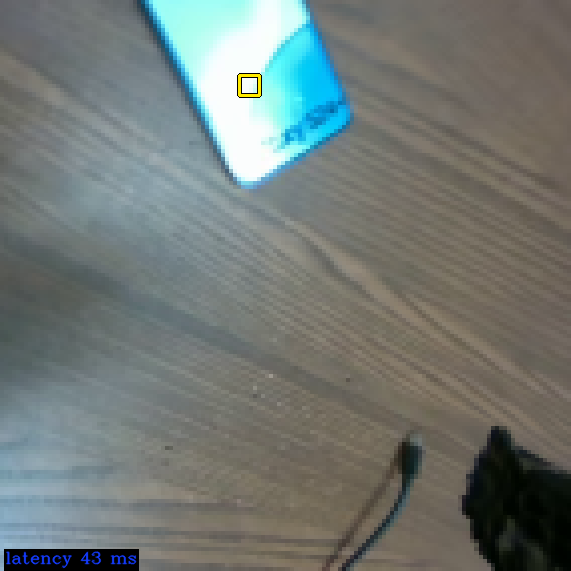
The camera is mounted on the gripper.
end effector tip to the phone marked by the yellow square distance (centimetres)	20.9
